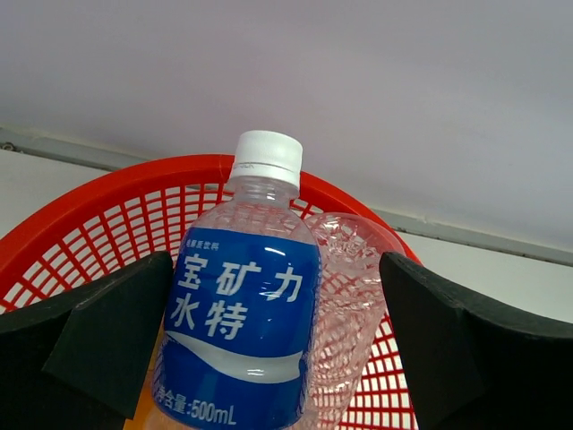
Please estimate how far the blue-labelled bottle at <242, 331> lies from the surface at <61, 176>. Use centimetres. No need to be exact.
Straight line: 40 cm.
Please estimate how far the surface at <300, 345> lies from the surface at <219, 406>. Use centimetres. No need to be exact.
Straight line: 3 cm.
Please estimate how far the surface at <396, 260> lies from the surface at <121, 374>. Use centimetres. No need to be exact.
Straight line: 10 cm.
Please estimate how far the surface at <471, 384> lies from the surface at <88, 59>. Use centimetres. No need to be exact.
Straight line: 40 cm.
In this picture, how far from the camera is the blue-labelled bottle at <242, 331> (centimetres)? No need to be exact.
The depth is 12 cm.
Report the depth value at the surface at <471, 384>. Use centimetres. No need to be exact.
Maybe 8 cm.
